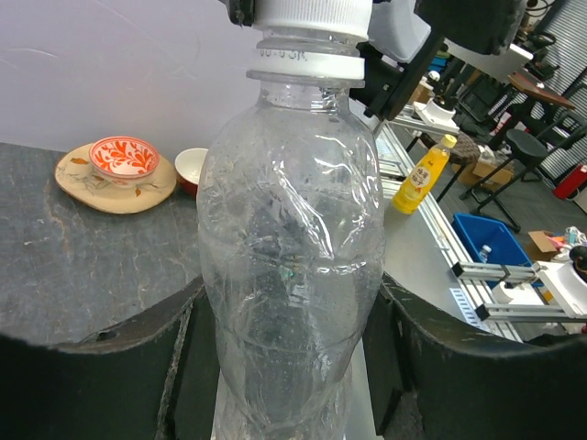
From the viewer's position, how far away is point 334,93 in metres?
0.092

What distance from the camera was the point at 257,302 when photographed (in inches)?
3.57

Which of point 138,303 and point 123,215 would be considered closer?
point 138,303

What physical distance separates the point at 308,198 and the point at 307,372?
4.8 centimetres

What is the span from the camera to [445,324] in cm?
8.1

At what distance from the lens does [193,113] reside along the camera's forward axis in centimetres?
74.4

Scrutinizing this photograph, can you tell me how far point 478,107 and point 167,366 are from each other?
4537mm

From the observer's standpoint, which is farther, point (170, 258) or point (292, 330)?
point (170, 258)

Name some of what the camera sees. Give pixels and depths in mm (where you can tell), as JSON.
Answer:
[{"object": "tan plate", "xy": [92, 188], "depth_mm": 636}, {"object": "clear bottle", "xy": [289, 238]}, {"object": "red-patterned bowl", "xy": [124, 156], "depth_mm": 680}, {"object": "smaller red bowl", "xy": [191, 165], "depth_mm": 723}]

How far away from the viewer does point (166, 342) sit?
0.072 m

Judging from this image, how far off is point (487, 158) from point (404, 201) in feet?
7.853

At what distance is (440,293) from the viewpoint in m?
0.763

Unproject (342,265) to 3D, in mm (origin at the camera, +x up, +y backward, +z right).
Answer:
(-11, -89, 11)

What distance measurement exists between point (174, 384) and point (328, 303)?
0.130 feet

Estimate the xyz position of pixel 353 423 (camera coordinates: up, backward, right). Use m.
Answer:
(-0.293, -0.516, 0.079)

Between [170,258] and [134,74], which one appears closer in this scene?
[170,258]

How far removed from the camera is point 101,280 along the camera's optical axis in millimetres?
536

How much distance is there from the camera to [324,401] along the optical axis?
0.354 ft
